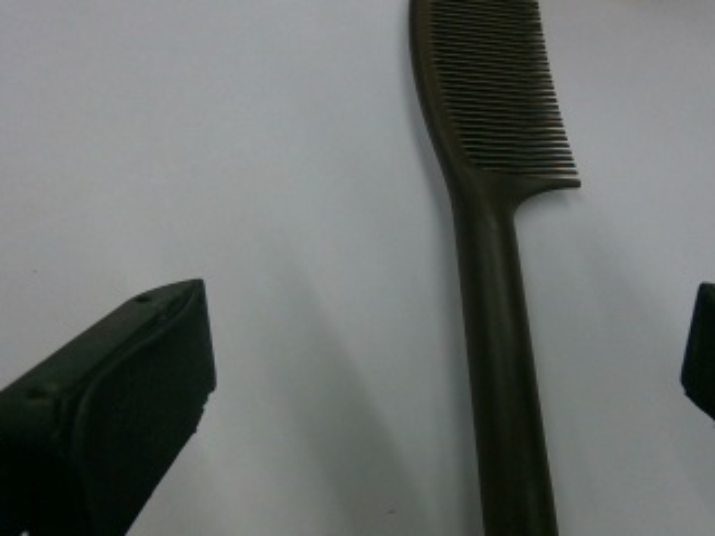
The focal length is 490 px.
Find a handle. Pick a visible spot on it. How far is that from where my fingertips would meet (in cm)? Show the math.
Where the fingertips would meet: at (444, 295), depth ≈ 11.2 cm
Handle: at (506, 409), depth ≈ 13.6 cm
Ahead = object depth − fingertip depth = 13.6 − 11.2 = 2.4 cm
Right of the fingertips ≈ 1.9 cm
Down from the fingertips ≈ 3.3 cm
Straight-line distance = √(ahead² + right² + down²) = √(2.4² + 1.9² + 3.3²) = 4.5 cm
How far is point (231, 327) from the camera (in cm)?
14.3
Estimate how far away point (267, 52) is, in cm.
17.0
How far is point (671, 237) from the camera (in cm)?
16.7
